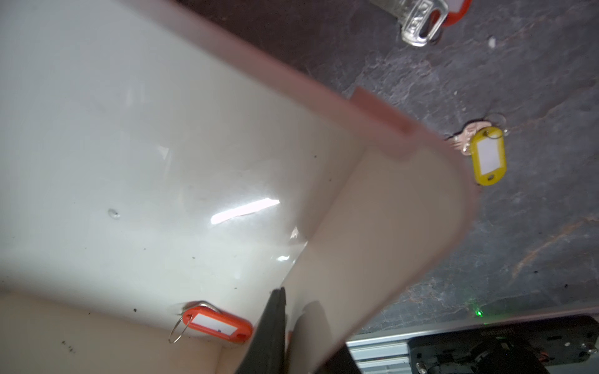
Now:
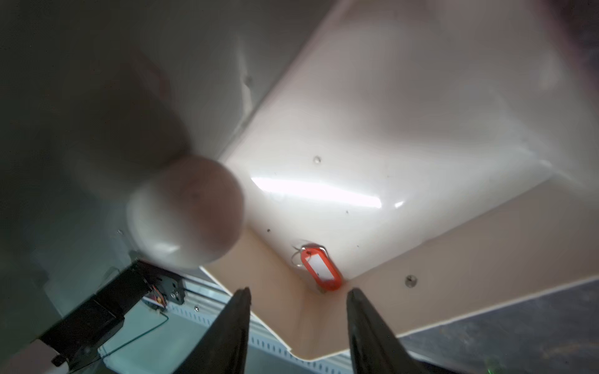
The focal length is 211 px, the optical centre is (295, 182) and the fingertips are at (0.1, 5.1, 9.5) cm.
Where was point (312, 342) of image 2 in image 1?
out of view
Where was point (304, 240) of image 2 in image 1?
[180, 303]
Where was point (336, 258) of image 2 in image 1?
[226, 307]
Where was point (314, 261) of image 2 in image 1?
[203, 321]
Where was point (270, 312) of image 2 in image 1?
out of view
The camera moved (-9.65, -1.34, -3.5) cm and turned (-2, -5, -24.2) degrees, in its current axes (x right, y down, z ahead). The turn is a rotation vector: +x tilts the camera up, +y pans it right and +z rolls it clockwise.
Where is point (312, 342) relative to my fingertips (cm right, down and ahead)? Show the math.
In image 1: out of view, so can't triangulate
Estimated depth ≈ 17.3 cm
Right of the camera ≈ 1.4 cm
Down from the camera ≈ 12.2 cm
Offset = (right, down, depth) − fingertips = (1.4, 12.2, 17.3) − (0.1, 5.1, 9.5) = (1.3, 7.1, 7.8) cm
Is that point where the fingertips would close? no
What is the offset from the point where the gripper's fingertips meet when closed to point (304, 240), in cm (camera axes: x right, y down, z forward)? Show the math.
In image 1: (180, 303)
Lens distortion: small
Without the rotation = (180, 303) rotated by (2, 5, 24.2) degrees = (169, 238)
Parallax in x = 169 − 304 = -135 px
Pixels from centre = 169 − 295 = -126 px
Depth = (focal length × move right − pixels from centre × move ahead) ÷ parallax = (211 × (-9.65) − (-126) × (-3.5)) ÷ (-135) = (-2036.15 − 441) ÷ (-135) = -2477.15 ÷ (-135) = 18.3 cm
Right of the camera ≈ 0.8 cm
Down from the camera ≈ 4.7 cm
Offset = (right, down, depth) − fingertips = (0.8, 4.7, 18.3) − (0.1, 5.1, 9.5) = (0.7, -0.4, 8.8) cm
Is that point where the fingertips would close? no
